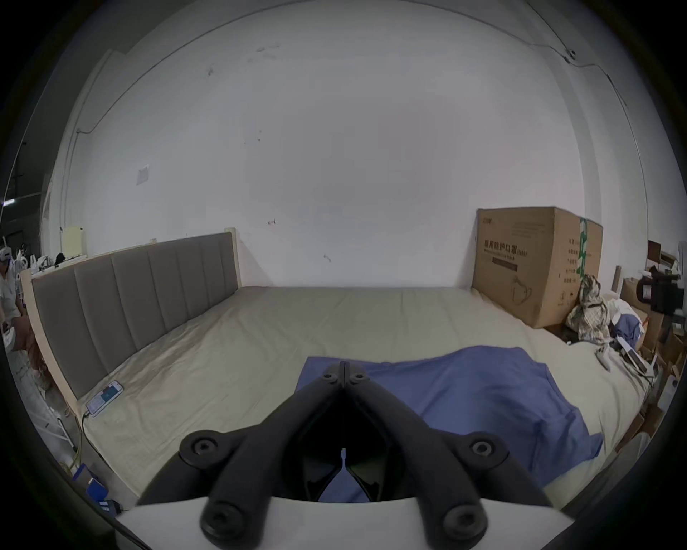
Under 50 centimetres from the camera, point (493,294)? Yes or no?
No.
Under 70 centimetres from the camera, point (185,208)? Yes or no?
No.
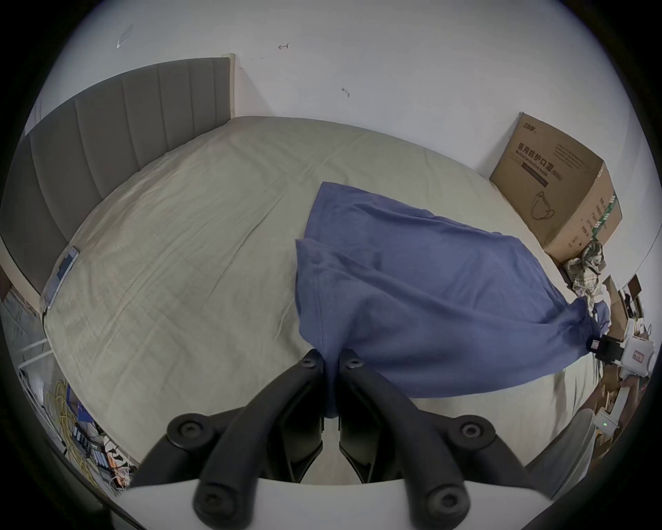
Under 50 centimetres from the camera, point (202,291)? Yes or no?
Yes.
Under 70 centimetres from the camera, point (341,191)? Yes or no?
Yes.
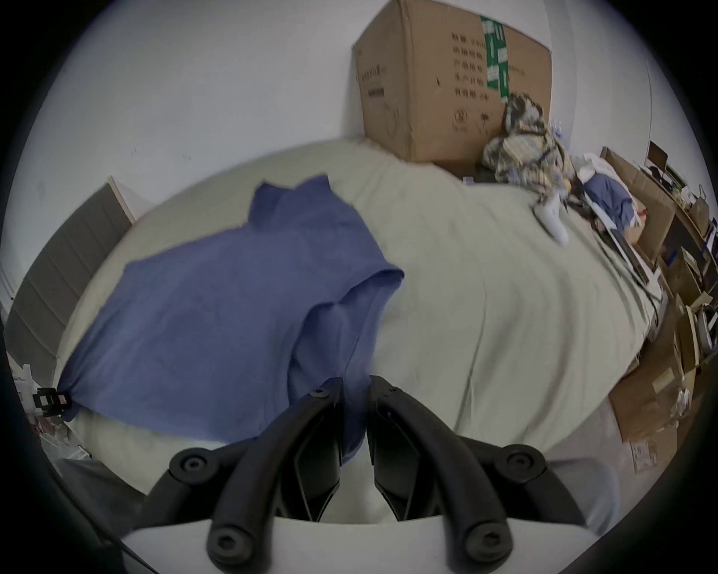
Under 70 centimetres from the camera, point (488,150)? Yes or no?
Yes.
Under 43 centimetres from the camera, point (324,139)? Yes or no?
No.
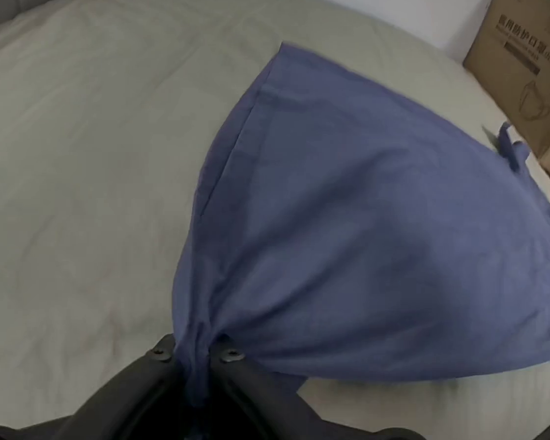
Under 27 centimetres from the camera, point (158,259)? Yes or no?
Yes.
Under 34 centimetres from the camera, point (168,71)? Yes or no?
Yes.
